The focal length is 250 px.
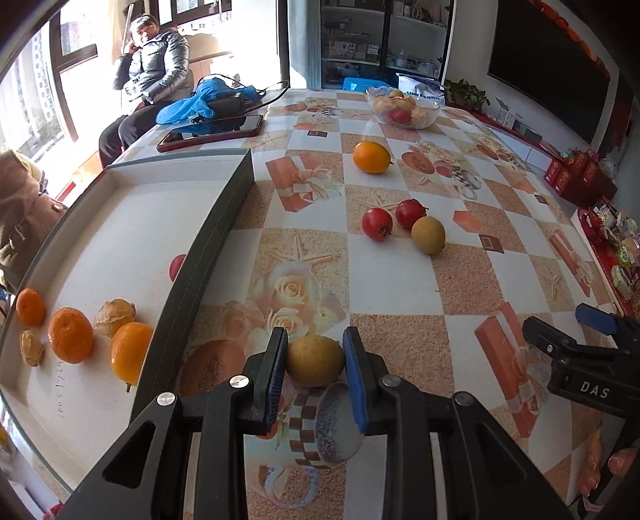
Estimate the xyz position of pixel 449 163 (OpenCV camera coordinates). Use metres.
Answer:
(0.176, -0.142, 0.263)

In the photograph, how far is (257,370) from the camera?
0.283 feet

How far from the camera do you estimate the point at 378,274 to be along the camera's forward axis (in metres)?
0.16

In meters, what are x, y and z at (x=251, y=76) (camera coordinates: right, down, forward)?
(-0.330, -1.034, 0.958)

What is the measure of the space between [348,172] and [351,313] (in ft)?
0.50

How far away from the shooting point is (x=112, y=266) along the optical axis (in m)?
0.16

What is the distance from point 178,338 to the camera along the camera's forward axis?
0.12 metres

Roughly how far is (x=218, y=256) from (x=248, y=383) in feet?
0.37

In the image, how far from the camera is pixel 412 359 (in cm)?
12.6

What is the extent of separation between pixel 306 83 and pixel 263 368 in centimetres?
159.5

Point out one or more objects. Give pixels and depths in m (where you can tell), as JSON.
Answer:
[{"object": "tray wall", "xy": [208, 256], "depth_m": 0.149}, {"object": "person", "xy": [152, 72]}, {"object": "red phone", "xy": [212, 134], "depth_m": 0.281}, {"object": "yellow-green round fruit", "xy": [315, 361], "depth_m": 0.099}, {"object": "red fruit", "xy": [177, 267]}, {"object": "white tray", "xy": [120, 224], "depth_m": 0.186}]

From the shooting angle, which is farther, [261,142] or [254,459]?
[261,142]

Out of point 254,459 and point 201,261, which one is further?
point 201,261

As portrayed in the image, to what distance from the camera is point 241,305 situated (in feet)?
0.47

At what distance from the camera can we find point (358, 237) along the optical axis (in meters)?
0.18

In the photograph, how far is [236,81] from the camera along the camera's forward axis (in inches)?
34.54

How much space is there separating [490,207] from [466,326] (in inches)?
6.38

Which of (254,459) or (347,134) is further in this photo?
(347,134)
